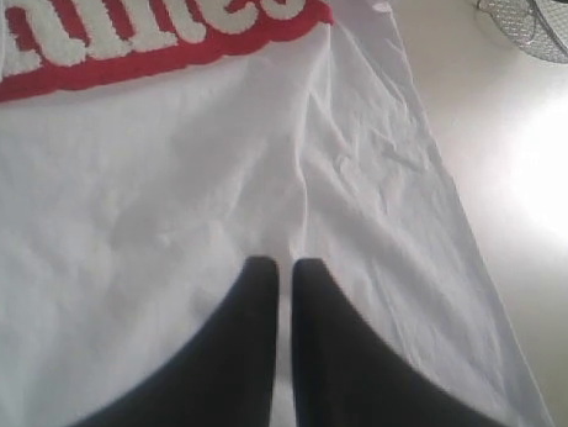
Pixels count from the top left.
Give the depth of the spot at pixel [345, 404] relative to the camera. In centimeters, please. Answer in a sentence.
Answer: Looking through the camera, the spot at pixel [345, 404] is about 7.4 cm away.
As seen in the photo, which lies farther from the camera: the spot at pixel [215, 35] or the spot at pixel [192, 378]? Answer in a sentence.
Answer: Ranking the spot at pixel [215, 35] and the spot at pixel [192, 378] by depth, the farther comes out as the spot at pixel [215, 35].
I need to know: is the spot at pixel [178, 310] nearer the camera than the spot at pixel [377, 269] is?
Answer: Yep
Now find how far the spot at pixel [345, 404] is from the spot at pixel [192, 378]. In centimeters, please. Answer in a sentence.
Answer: In the real scene, the spot at pixel [192, 378] and the spot at pixel [345, 404] are separated by 2.0 cm, point to point.
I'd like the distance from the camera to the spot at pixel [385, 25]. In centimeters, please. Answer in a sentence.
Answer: In this image, the depth of the spot at pixel [385, 25] is roughly 45.0 cm.
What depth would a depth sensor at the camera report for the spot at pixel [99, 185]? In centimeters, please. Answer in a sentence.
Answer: The depth of the spot at pixel [99, 185] is 28.4 cm.
